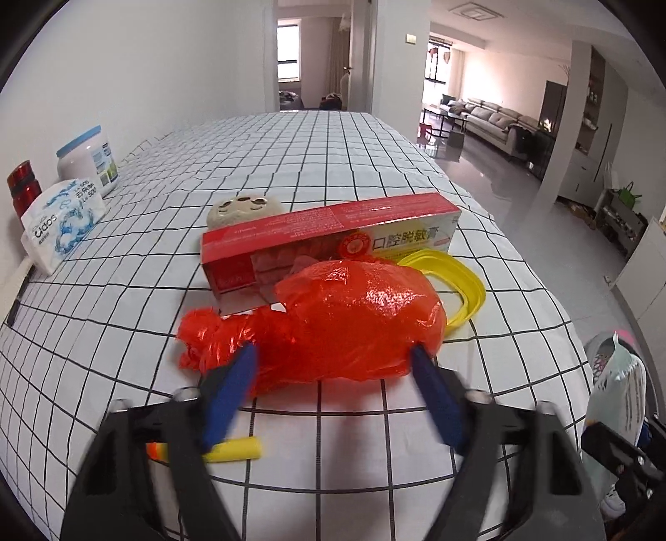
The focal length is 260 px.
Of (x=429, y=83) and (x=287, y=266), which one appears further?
(x=429, y=83)

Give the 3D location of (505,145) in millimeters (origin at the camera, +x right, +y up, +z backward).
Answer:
(2899, 2244, -3123)

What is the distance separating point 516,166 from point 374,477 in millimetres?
4713

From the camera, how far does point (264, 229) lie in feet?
0.554

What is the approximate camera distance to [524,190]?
2.395 meters

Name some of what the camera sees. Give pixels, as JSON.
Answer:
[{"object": "open doorway", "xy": [312, 58]}, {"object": "dark-framed window", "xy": [287, 58]}]

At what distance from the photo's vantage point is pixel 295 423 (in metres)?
0.129

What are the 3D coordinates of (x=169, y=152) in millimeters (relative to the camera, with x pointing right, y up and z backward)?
(-441, 339, -523)

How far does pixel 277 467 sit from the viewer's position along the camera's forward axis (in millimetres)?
110

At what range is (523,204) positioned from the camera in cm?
209.5

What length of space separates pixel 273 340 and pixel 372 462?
88mm

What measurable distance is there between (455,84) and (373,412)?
7.531 meters

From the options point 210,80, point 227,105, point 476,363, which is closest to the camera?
point 476,363

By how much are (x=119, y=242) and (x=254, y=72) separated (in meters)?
2.015

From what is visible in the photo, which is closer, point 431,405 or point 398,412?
point 431,405

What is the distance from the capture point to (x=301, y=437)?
0.405 ft

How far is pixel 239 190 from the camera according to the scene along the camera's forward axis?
0.324 meters

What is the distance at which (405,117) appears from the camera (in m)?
1.803
